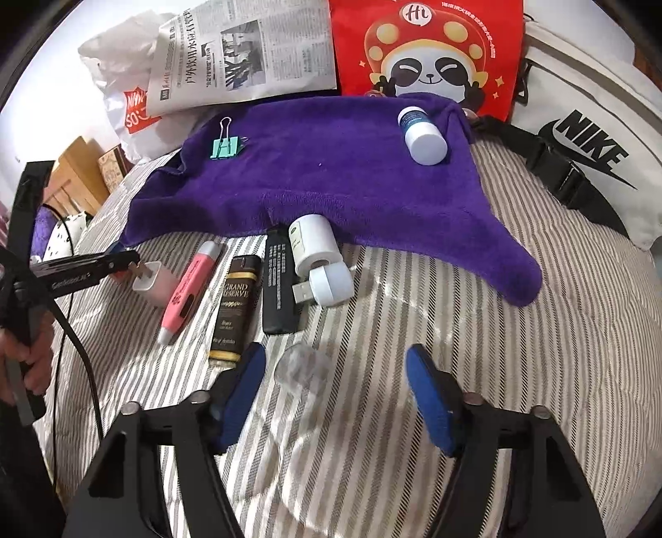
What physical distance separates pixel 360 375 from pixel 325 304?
44 mm

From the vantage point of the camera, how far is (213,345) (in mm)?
140

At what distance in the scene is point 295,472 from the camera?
105 mm

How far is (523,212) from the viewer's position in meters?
0.179

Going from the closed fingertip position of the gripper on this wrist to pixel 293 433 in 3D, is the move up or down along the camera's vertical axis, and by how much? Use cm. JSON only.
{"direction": "down", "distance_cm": 4.4}

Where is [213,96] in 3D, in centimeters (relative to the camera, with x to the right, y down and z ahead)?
(-16.7, -25.2, 25.0)

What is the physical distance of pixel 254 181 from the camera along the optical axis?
22.9 centimetres

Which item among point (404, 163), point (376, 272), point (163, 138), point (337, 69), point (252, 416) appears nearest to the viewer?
point (252, 416)

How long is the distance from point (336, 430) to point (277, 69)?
0.382 meters

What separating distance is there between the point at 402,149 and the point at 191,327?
0.249 meters

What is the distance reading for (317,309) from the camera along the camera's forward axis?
0.155m

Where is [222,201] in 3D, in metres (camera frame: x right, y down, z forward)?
(-0.084, -0.059, 0.169)

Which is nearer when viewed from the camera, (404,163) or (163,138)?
(404,163)

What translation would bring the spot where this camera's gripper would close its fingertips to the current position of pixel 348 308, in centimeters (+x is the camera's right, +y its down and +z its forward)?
(0.6, -2.0, 2.3)

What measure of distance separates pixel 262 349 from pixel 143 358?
0.126m

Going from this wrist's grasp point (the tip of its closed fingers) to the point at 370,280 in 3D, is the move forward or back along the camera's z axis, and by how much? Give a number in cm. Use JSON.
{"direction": "forward", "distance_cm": 3.1}

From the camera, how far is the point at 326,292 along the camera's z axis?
140 millimetres

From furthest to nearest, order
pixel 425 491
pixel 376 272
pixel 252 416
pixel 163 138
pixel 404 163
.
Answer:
pixel 163 138 → pixel 404 163 → pixel 376 272 → pixel 252 416 → pixel 425 491

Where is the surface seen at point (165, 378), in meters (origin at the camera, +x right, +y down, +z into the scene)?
(-0.118, 0.067, 0.139)

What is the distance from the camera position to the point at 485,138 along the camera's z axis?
9.60 inches

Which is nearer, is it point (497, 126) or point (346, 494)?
point (346, 494)

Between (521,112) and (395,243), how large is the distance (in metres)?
0.274

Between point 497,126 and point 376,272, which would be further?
point 497,126

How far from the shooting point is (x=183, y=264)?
19.1 cm

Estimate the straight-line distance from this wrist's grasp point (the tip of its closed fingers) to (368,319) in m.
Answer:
0.029

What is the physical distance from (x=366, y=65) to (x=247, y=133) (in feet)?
0.597

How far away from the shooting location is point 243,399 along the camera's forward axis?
8.1 cm
